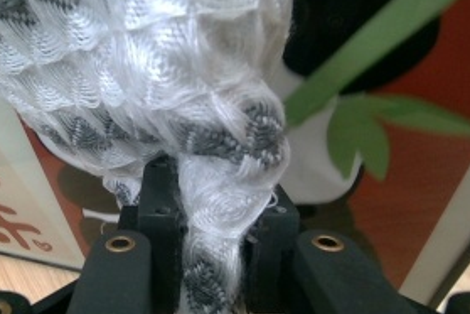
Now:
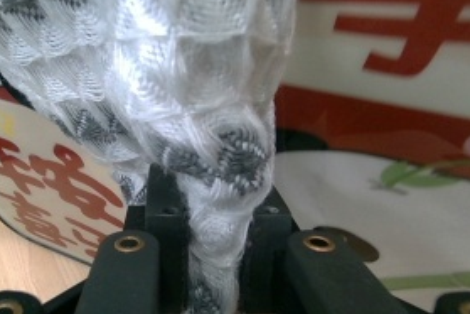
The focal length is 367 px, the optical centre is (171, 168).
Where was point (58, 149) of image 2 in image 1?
out of view
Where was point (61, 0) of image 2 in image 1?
moved
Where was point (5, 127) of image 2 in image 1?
out of view
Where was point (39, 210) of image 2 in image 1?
out of view
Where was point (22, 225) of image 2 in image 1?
out of view
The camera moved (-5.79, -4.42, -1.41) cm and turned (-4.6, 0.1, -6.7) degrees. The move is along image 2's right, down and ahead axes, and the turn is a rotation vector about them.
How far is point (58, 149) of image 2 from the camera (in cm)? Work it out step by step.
Same point in image 1: out of view, so can't triangulate
Depth ≈ 15.3 cm
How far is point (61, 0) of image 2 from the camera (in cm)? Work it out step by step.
Same point in image 1: it moved, so can't triangulate
Depth ≈ 7.1 cm
